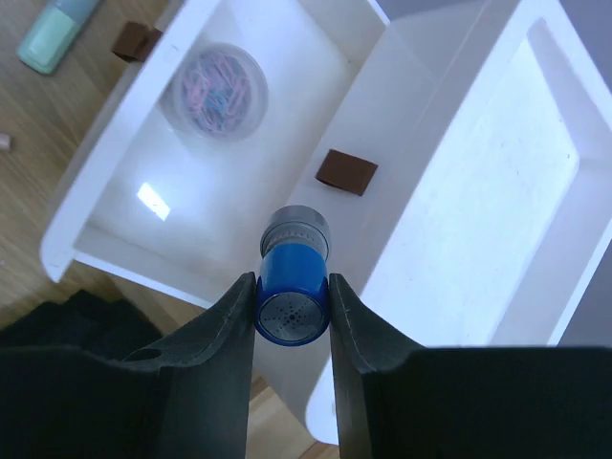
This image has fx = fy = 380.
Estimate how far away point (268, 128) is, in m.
0.314
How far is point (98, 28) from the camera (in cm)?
29.7
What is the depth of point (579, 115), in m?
0.258
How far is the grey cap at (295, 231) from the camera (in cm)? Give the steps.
Actual span ~ 2.8 cm
Edges: (266, 230), (330, 234)
Span in the image = sqrt((330 - 266)**2 + (234 - 230)**2) = 64 px
Depth = focal length * actual span / span in the image = 380 * 2.8 / 64 = 16.6 cm
